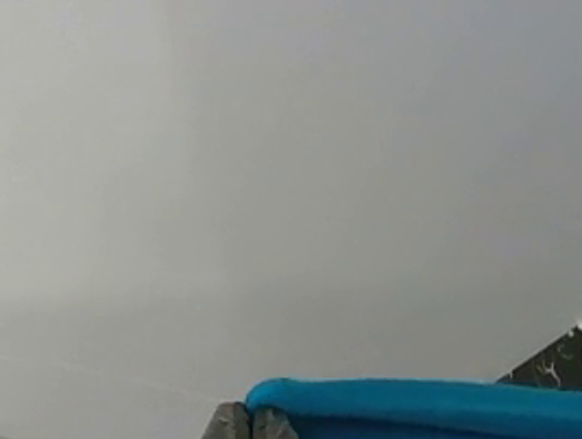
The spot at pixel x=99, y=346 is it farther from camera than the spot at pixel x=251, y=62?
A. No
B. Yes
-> B. Yes
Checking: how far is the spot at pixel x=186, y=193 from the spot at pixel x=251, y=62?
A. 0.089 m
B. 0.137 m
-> B. 0.137 m
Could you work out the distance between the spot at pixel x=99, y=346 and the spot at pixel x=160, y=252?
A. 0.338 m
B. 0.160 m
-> B. 0.160 m
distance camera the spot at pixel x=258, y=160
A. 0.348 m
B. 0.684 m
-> B. 0.684 m
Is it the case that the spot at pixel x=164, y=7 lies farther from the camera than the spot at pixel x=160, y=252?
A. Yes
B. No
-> B. No
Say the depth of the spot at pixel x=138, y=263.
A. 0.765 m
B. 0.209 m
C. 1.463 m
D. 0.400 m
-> A. 0.765 m
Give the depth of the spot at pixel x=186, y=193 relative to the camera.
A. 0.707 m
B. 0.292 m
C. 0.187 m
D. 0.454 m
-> A. 0.707 m
